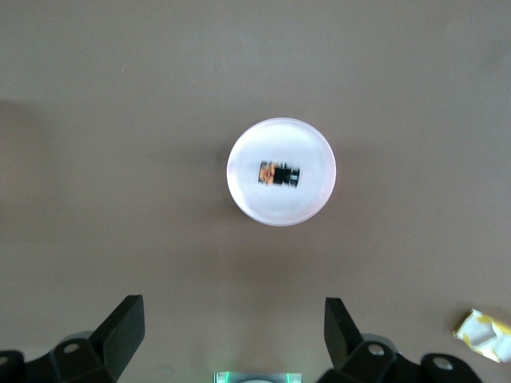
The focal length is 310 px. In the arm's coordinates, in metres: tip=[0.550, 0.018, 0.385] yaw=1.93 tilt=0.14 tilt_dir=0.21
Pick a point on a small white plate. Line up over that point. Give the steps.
Small white plate: pixel (290, 141)
Where the gripper would land: (253, 170)
Error right in the picture ≈ 0.062 m
Error up in the picture ≈ 0.049 m
Picture right, in the arm's axes = (cos(yaw), sin(yaw)) = (cos(1.93), sin(1.93)) = (-0.352, 0.936)
Picture up, in the arm's axes = (-sin(yaw), cos(yaw)) = (-0.936, -0.352)
Move = error right × picture right + error up × picture up = 0.062 × (-0.352, 0.936) + 0.049 × (-0.936, -0.352) = (-0.068, 0.041) m
Goal = tip + move = (0.550, 0.018) + (-0.068, 0.041) = (0.482, 0.059) m
Length of the move = √((-0.068)² + 0.041²) = 0.079 m
Lined up already (within 0.02 m)? 0.079 ≥ 0.02, so no
